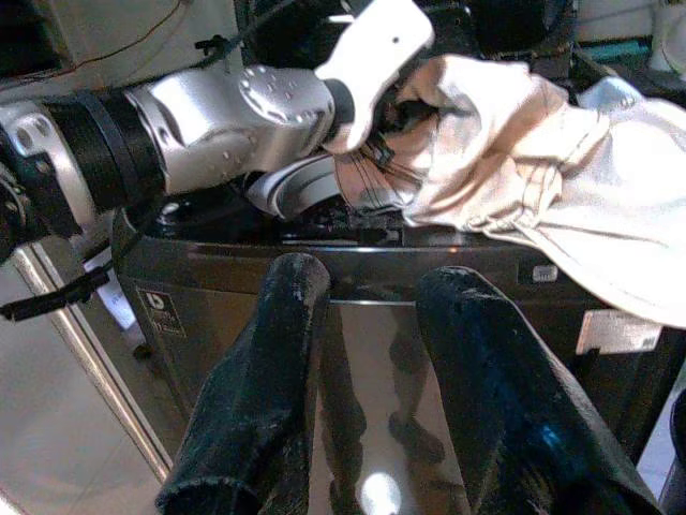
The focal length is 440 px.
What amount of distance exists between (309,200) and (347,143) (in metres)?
0.44

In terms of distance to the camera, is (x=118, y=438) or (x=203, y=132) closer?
(x=203, y=132)

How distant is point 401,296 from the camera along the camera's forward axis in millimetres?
344

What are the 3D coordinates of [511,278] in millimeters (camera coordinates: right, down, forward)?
(126, 20, 315)

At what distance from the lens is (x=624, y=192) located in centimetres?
28.1

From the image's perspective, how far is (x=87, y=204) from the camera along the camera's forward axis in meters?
0.20

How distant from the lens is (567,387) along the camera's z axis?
0.201 ft

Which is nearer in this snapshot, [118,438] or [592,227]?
[592,227]

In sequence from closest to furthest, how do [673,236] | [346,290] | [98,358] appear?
[673,236] → [346,290] → [98,358]

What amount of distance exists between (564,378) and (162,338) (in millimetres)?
497

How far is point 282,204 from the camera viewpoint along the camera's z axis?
0.69 meters

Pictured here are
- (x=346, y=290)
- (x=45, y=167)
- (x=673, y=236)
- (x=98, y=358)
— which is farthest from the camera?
(x=98, y=358)

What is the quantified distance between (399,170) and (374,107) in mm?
63

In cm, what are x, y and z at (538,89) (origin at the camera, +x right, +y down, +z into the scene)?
(13.1, -10.6, 28.1)

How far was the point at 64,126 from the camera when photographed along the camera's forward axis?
0.646ft

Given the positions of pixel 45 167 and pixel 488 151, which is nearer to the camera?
pixel 45 167

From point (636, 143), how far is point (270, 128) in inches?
9.38

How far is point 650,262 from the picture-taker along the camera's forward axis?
0.27 meters

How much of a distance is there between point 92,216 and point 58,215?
0.01 meters

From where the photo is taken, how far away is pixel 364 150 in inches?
13.20

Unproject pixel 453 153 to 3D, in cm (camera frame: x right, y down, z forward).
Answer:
(8.0, -6.8, 30.2)

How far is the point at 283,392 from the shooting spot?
0.06m

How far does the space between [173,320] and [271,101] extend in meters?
0.30
